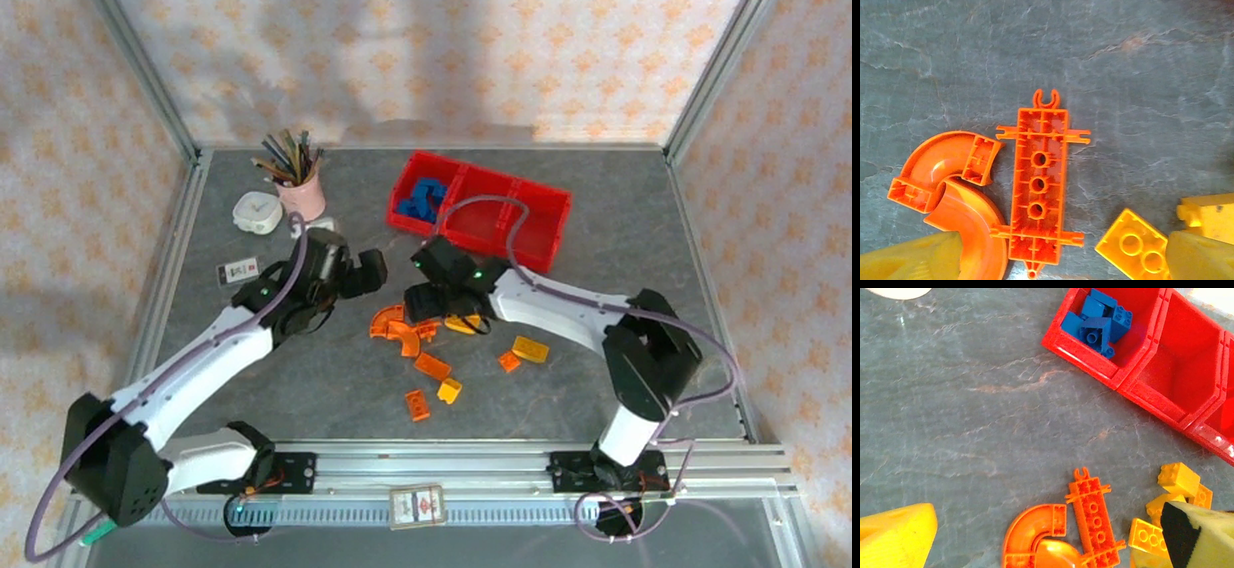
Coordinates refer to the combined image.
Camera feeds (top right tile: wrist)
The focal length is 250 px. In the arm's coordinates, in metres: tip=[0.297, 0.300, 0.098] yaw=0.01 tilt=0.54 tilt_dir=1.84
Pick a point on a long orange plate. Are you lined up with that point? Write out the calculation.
Long orange plate: pixel (1039, 190)
Where the gripper would land: (1082, 208)
Gap right in the picture: about -0.025 m
Gap up in the picture: about 0.014 m
Picture right, in the arm's axes = (cos(yaw), sin(yaw)) = (cos(0.01), sin(0.01)) = (1.000, 0.010)
Picture up, in the arm's axes = (-sin(yaw), cos(yaw)) = (-0.010, 1.000)
Move = gap right * picture right + gap up * picture up = -0.025 * (1.000, 0.010) + 0.014 * (-0.010, 1.000) = (-0.025, 0.014) m
Target = tip + move = (0.297, 0.300) + (-0.025, 0.014) = (0.272, 0.314) m
Length of the move = sqrt((-0.025)^2 + 0.014^2) = 0.029 m
Lined up (within 0.02 m)? 0.029 >= 0.02, so no
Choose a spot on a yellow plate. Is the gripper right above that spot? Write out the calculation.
Yellow plate: pixel (1138, 248)
Where the gripper would land: (1082, 208)
Gap right in the picture: about 0.035 m
Gap up in the picture: about -0.019 m
Picture right, in the arm's axes = (cos(yaw), sin(yaw)) = (cos(0.01), sin(0.01)) = (1.000, 0.010)
Picture up, in the arm's axes = (-sin(yaw), cos(yaw)) = (-0.010, 1.000)
Move = gap right * picture right + gap up * picture up = 0.035 * (1.000, 0.010) + (-0.019) * (-0.010, 1.000) = (0.035, -0.019) m
Target = tip + move = (0.297, 0.300) + (0.035, -0.019) = (0.332, 0.281) m
Length of the move = sqrt(0.035^2 + (-0.019)^2) = 0.040 m
Lined up (within 0.02 m)? 0.040 >= 0.02, so no
